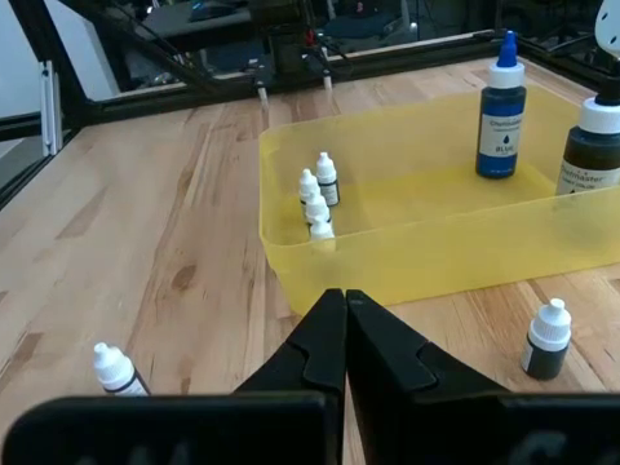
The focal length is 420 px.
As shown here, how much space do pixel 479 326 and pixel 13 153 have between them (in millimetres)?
719

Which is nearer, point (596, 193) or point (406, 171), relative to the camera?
point (596, 193)

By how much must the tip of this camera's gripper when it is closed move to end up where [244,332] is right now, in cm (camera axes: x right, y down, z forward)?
(-5.2, 4.8, 17.0)

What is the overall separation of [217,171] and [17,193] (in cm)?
27.6

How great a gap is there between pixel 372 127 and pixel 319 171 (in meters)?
0.065

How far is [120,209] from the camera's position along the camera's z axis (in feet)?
1.484

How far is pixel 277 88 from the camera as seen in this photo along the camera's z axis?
69.6cm

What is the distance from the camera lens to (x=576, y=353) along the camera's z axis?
0.228 m

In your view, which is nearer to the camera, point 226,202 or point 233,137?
point 226,202

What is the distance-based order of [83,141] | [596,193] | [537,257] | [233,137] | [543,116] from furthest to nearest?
[83,141] → [233,137] → [543,116] → [537,257] → [596,193]

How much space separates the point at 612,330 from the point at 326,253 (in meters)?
0.167

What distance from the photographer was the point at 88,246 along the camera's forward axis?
40.0 centimetres

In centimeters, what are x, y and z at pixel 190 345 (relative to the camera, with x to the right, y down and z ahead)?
(-7.9, 7.5, 27.7)

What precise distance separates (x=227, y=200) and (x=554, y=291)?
0.979 feet

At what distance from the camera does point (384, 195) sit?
0.389 m

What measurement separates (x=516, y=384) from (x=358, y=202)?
8.22 inches

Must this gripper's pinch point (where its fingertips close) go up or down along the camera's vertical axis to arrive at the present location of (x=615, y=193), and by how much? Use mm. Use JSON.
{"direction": "up", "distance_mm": 41}

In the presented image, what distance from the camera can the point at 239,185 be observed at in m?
0.455

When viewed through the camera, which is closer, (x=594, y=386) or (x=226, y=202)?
(x=594, y=386)

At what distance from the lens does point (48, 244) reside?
16.30 inches

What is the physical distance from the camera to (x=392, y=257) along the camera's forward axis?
251mm

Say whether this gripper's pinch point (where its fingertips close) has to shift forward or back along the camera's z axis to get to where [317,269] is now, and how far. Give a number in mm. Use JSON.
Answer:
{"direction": "forward", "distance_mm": 144}

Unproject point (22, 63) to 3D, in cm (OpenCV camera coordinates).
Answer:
(-70.9, -41.5, 101.8)

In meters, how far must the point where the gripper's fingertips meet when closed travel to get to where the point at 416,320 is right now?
0.168

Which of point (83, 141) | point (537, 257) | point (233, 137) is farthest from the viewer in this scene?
point (83, 141)

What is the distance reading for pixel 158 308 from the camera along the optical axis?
1.027ft

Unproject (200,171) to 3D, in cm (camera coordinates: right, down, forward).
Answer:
(-13.0, -7.3, 49.8)
